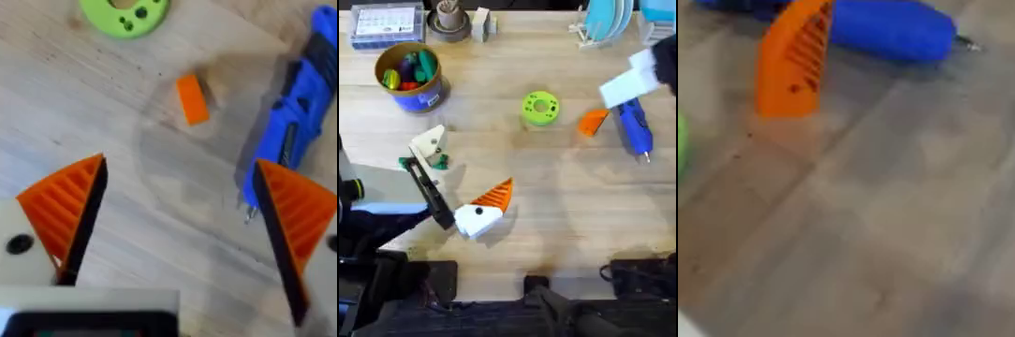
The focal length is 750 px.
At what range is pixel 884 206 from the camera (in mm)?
440

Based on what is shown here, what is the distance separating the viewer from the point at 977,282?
1.336 feet

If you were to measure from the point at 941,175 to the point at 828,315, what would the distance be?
0.137 metres

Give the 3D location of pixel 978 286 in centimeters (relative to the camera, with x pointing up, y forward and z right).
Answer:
(-6.0, 40.5, 6.6)

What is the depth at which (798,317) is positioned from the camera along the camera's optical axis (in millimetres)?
366

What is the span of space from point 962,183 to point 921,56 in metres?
0.119

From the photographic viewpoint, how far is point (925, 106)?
52.7cm

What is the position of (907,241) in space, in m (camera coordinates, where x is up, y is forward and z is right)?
(-0.039, 0.421, 0.032)

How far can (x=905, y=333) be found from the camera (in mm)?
372

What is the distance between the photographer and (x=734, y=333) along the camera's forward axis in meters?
0.351

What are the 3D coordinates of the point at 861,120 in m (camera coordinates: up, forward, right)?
(0.032, 0.501, 0.009)

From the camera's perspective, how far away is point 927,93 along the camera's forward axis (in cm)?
54.1

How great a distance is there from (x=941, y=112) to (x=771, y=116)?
0.119 metres

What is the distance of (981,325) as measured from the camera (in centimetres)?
38.5

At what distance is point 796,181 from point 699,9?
8.48 inches

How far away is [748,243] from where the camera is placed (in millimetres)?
397
